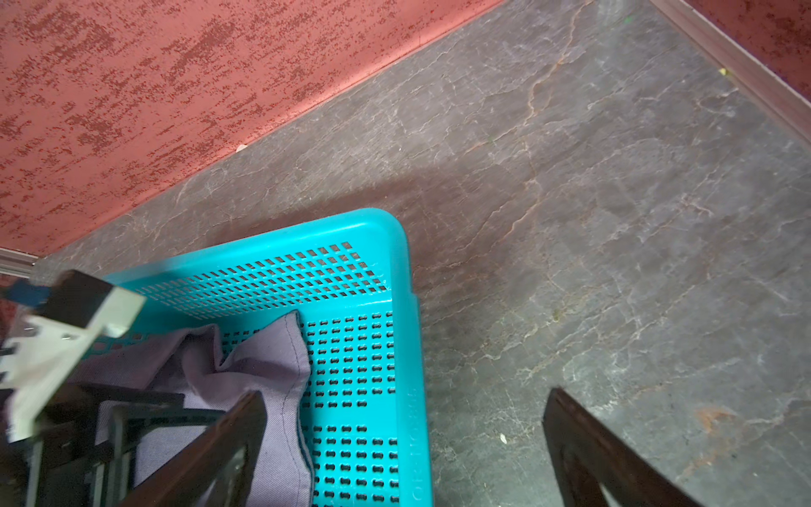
(1) How close are the fingertips to the teal basket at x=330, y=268, distance-wise?
Solution: About 0.169 m straight-line.
